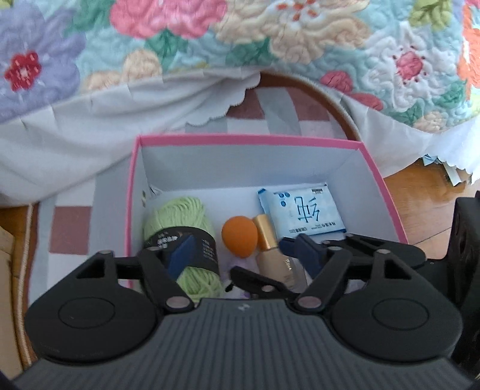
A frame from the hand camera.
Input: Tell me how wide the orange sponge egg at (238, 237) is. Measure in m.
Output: 0.046 m.
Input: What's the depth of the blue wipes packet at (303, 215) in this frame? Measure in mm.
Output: 299 mm.
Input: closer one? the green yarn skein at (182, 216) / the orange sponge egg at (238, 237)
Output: The green yarn skein.
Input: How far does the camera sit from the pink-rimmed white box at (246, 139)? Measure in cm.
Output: 23.3 cm.
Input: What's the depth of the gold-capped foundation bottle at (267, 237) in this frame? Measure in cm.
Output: 26.6 cm.
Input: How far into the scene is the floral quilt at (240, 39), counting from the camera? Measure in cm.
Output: 20.9 cm.
